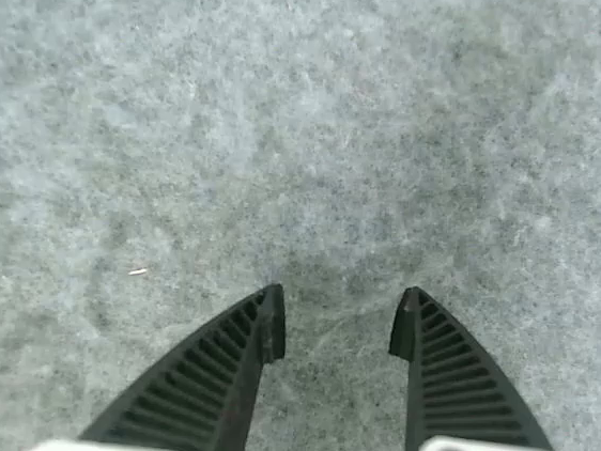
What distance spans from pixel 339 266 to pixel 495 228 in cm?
4.9

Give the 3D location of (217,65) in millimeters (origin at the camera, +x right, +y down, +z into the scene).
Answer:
(-24, -46, 140)

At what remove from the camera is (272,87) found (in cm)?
14.1

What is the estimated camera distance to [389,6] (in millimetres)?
146

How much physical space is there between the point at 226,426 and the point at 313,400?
5.4 centimetres

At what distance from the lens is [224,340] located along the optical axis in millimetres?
106

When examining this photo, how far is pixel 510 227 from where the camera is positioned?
0.469ft

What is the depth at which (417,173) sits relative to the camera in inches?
5.59

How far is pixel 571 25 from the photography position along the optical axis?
0.495 ft

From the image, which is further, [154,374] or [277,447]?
[277,447]

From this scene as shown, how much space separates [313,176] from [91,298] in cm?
6.9

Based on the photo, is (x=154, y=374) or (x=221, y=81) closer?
(x=154, y=374)

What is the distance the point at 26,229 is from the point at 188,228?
4.2 cm

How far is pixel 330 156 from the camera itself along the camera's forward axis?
140 millimetres

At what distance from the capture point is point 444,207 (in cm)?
14.2

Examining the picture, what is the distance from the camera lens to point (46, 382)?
0.129 metres

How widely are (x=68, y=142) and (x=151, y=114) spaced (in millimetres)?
23

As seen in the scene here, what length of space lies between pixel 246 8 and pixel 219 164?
47 millimetres

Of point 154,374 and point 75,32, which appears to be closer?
point 154,374

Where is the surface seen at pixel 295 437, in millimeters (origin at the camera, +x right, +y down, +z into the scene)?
(-1, 58, 133)

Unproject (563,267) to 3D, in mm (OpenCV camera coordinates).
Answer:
(80, 13, 143)
